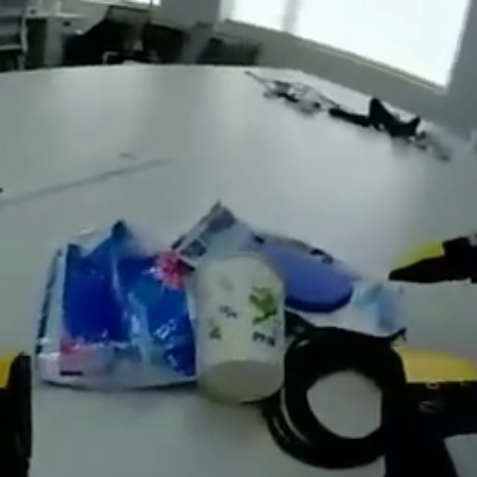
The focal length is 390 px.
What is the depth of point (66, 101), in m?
0.723
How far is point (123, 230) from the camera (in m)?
0.310
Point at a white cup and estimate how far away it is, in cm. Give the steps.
Location: (239, 294)
Endpoints: (196, 330), (282, 326)
Span in the image = √((282 − 196)² + (330 − 326)²) = 86 px
Physical span ≈ 5.3 cm
Distance = focal length × physical span ÷ span in the image = 390 × 5.3 ÷ 86 = 24.0 cm
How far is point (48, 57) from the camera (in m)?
2.963
